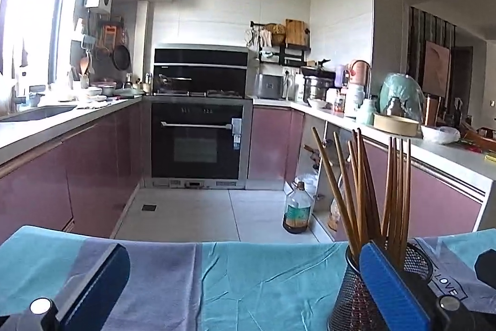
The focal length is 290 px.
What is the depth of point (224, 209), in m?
2.11
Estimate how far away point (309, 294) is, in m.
0.31
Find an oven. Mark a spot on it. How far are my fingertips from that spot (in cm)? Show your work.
Where the fingertips would meet: at (243, 238), depth ≈ 13.1 cm
Oven: at (199, 140), depth ≈ 231.1 cm
Ahead = object depth - fingertip depth = 231.1 - 13.1 = 218.0 cm
Right of the fingertips ≈ -36.4 cm
Down from the fingertips ≈ -21.6 cm
Straight-line distance = √(ahead² + right² + down²) = √(218.0² + (-36.4)² + (-21.6)²) = 222.1 cm
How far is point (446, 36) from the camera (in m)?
2.92
